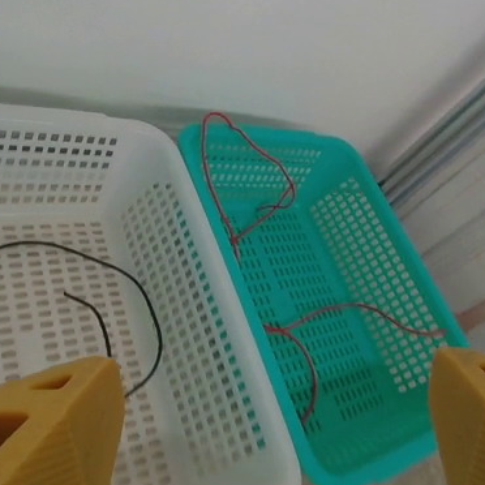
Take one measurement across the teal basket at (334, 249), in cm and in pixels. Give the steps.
Real size ≈ 36.1 cm
Edge pixels: (279, 129), (409, 467)
Size in pixels = √((409 - 279)² + (467 - 129)²) = 362 px
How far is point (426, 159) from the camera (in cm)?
81.9
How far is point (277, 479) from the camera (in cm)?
34.5
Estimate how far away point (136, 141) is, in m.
0.474
